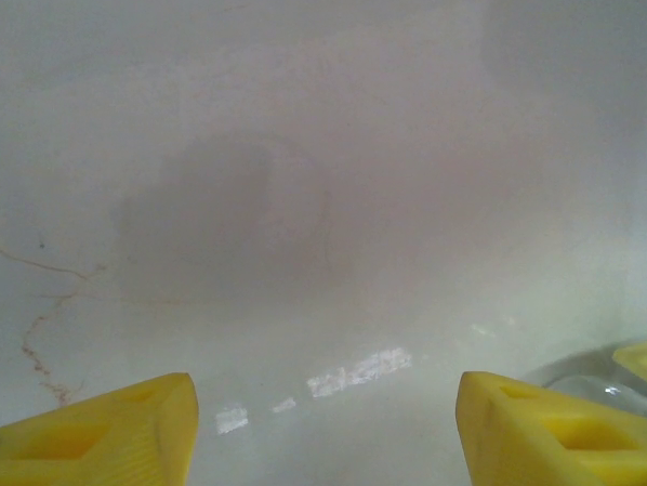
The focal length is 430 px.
Is point column 154, row 391 nearer the camera than point column 416, row 427 is? (yes/no)
yes
Now determine: point column 342, row 407 or point column 292, row 4, which is farther from the camera?
point column 342, row 407
Estimate the camera's range to point column 263, row 268. Give it in inches.
5.0 in
Looking at this photo, is point column 62, row 433 or point column 49, row 273 farther from where the picture was taken?
point column 49, row 273
Roughly how far is point column 292, row 4 from point column 154, row 391 in the actual scene (inches)?
4.2 in
